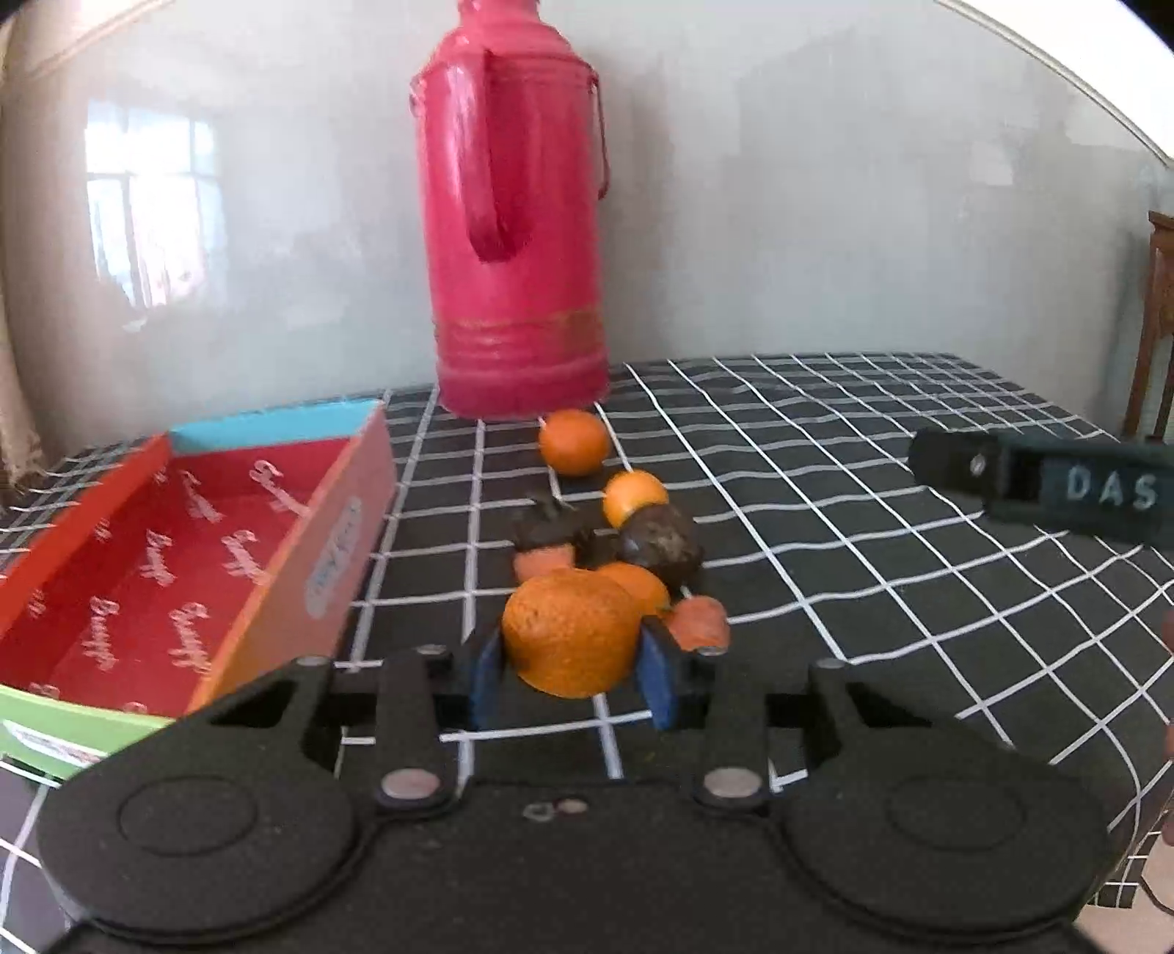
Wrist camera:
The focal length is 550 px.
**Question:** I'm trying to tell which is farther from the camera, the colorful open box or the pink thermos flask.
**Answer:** I'd go with the pink thermos flask.

